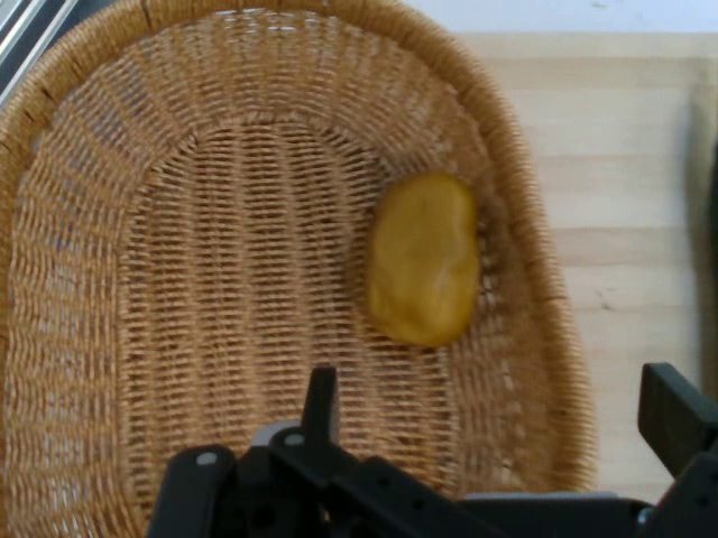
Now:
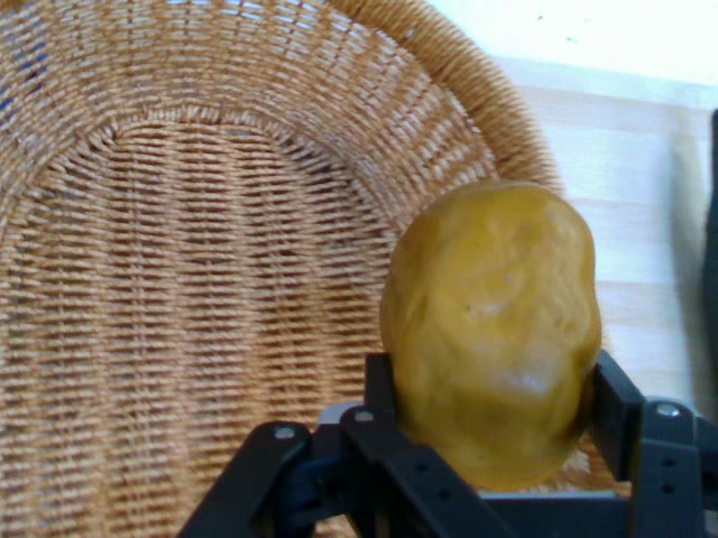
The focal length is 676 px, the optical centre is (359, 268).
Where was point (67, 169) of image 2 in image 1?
[164, 170]
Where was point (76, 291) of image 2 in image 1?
[173, 259]
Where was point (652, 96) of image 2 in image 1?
[676, 51]
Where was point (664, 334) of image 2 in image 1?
[670, 271]
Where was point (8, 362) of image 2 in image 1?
[129, 311]
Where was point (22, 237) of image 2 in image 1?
[135, 221]
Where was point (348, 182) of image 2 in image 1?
[376, 160]
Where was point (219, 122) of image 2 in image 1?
[273, 122]
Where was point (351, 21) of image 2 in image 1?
[363, 31]
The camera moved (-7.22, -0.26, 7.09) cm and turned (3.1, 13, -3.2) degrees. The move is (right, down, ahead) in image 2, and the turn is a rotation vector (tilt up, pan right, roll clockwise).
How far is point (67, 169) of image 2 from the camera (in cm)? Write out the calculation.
In image 1: (164, 170)
Lens distortion: small
Corrected for the turn = (164, 170) rotated by (-3.1, -13, 3.2) degrees = (-9, 183)
Shift in x = -9 - 67 = -76 px
Pixels from centre = -9 - 359 = -368 px
Depth = (focal length × move right - pixels from centre × move ahead) / shift = (676 × (-7.22) - (-368) × 7.09) / (-76) = (-4880.72 - (-2609.12)) / (-76) = -2271.6 / (-76) = 29.9 cm
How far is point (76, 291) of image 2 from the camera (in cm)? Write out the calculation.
In image 1: (173, 259)
Lens distortion: small
Corrected for the turn = (173, 259) rotated by (-3.1, -13, 3.2) degrees = (-6, 281)
Shift in x = -6 - 76 = -82 px
Pixels from centre = -6 - 359 = -365 px
Depth = (focal length × move right - pixels from centre × move ahead) / shift = (676 × (-7.22) - (-365) × 7.09) / (-82) = (-4880.72 - (-2587.85)) / (-82) = -2292.87 / (-82) = 28.0 cm
